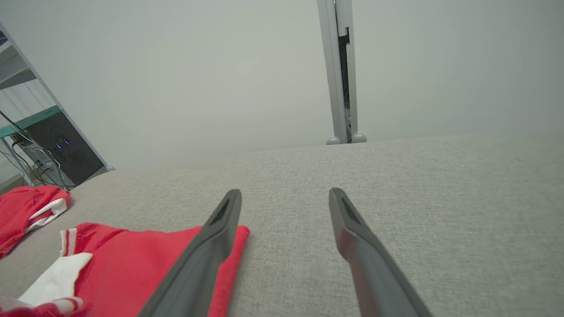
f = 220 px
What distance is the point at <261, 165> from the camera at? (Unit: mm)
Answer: The point at <261, 165> sits about 343 millimeters away.
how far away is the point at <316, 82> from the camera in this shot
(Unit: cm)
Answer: Maybe 56.8 centimeters.
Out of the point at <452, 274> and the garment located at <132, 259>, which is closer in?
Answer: It's the point at <452, 274>.
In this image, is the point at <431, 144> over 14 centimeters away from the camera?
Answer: yes
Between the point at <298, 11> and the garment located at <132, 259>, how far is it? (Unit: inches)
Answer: Around 22.2 inches.
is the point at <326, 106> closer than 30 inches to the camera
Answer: yes
